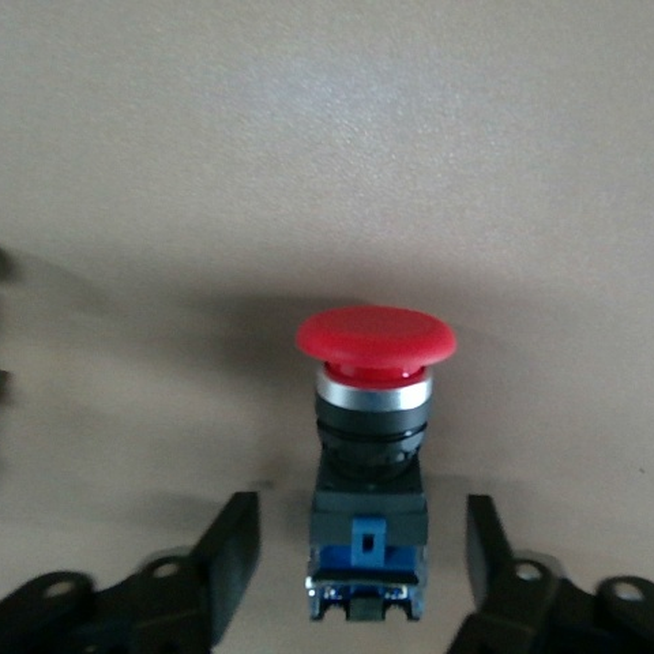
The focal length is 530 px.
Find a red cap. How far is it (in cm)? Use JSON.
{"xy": [368, 346], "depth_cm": 12.1}
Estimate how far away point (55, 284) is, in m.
0.15
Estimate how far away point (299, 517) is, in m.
0.17
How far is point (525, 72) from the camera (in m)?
0.14
